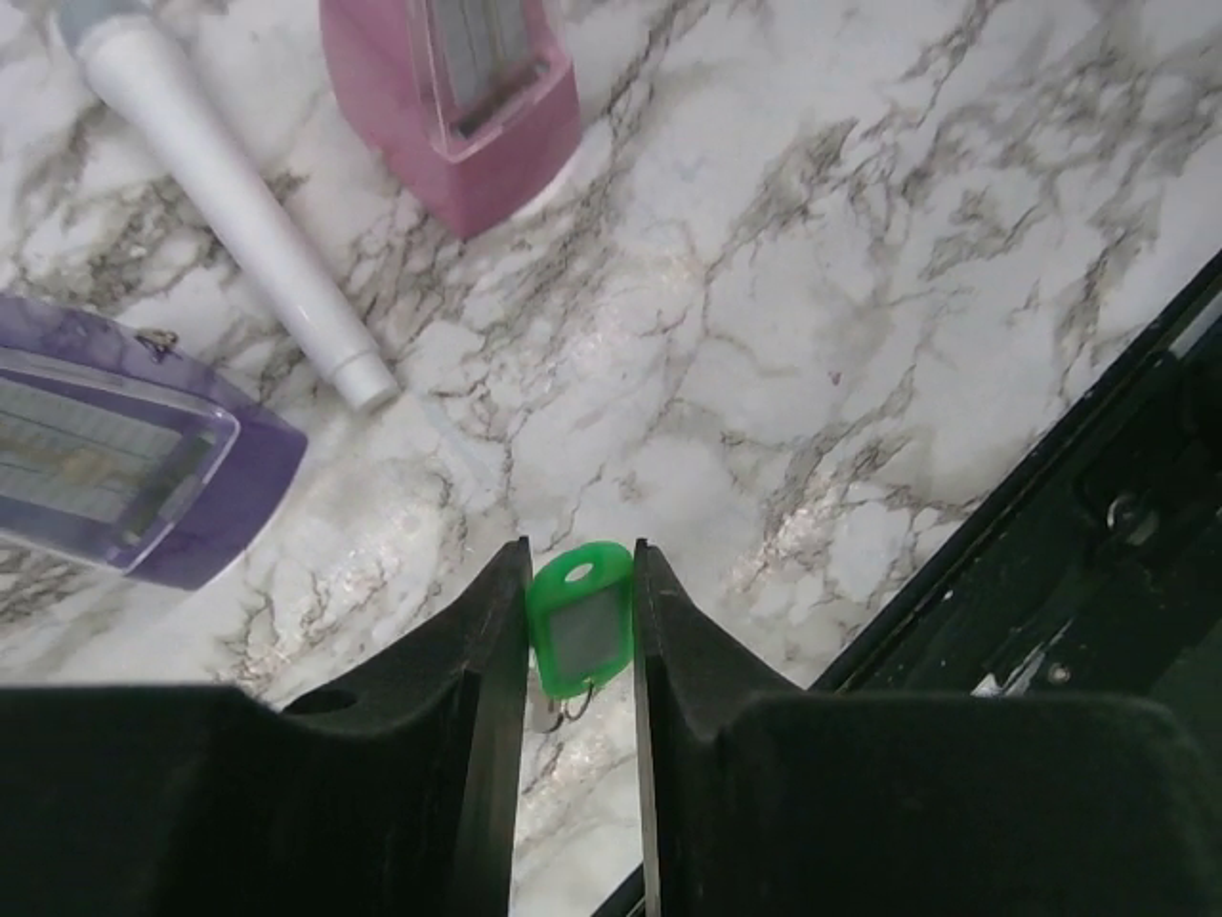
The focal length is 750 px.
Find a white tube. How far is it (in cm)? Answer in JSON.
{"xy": [138, 67], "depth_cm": 34.2}
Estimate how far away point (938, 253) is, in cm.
43.0
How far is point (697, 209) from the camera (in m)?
0.414
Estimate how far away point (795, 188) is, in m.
0.423
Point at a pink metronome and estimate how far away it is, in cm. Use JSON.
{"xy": [455, 86], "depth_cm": 31.2}
